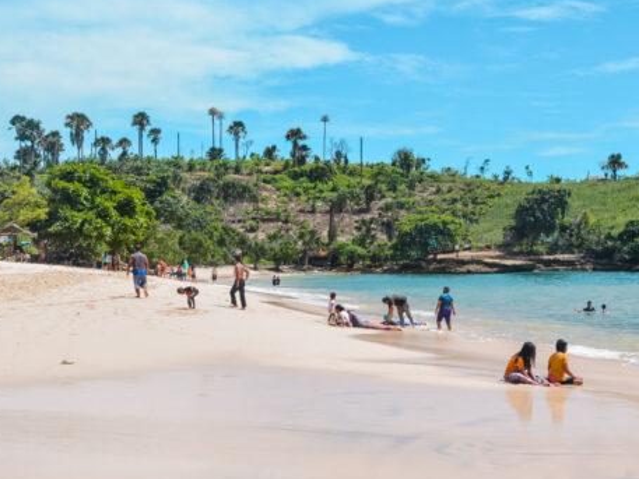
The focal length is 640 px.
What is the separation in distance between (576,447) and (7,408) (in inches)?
241

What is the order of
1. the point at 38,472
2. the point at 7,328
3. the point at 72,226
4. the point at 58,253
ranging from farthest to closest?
the point at 58,253
the point at 72,226
the point at 7,328
the point at 38,472

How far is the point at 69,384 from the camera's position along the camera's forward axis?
30.2 ft

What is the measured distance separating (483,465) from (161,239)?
54.7 m

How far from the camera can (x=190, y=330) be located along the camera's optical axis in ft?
51.2

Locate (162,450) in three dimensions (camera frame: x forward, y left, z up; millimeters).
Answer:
(5801, 1327, -1819)

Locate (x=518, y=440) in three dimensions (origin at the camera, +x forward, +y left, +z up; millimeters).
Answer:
(6544, -2072, -2096)

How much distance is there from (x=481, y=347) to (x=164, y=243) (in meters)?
44.7

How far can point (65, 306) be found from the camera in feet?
62.5

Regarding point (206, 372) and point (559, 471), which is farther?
point (206, 372)

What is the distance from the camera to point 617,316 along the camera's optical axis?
27.9 m

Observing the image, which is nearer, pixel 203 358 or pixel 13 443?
pixel 13 443

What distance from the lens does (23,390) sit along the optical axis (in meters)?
8.77

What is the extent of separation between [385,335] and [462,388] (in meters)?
10.00

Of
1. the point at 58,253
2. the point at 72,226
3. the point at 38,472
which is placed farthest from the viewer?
the point at 58,253

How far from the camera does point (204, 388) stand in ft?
29.5

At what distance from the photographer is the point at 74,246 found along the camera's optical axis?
44.4 metres

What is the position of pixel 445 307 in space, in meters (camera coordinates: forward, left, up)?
(21.74, -4.36, -2.36)

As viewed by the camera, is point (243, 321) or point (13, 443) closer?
point (13, 443)

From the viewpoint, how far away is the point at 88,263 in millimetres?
52106

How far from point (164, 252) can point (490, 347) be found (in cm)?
4441

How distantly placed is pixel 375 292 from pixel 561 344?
4380 centimetres

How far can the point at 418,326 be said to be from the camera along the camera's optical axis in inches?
912
